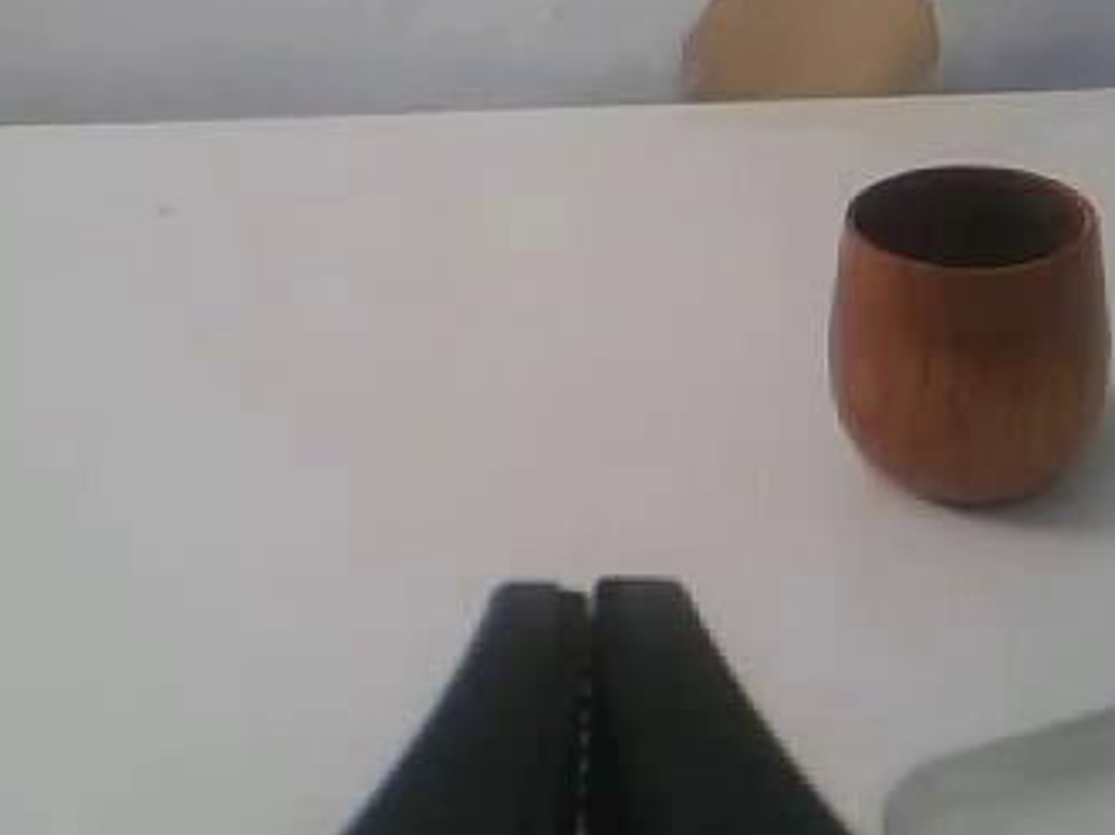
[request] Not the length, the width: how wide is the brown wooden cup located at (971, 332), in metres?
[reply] About 0.07 metres, judging by the image.
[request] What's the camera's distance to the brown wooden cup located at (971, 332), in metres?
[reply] Roughly 0.41 metres from the viewpoint.
